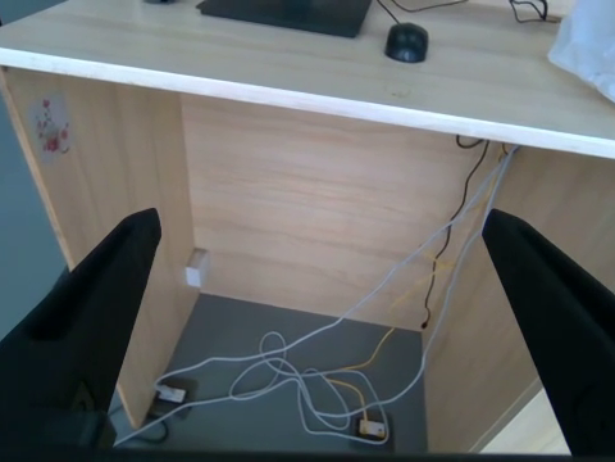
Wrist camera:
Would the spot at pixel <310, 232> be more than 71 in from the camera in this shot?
nope
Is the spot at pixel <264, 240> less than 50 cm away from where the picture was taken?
nope
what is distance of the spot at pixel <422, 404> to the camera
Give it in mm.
Close to 1195 mm.
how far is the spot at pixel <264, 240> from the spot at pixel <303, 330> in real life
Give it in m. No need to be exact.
~0.32 m
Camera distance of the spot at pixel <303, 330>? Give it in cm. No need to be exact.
132 cm from the camera.
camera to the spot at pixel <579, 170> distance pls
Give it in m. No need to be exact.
Maybe 0.68 m.
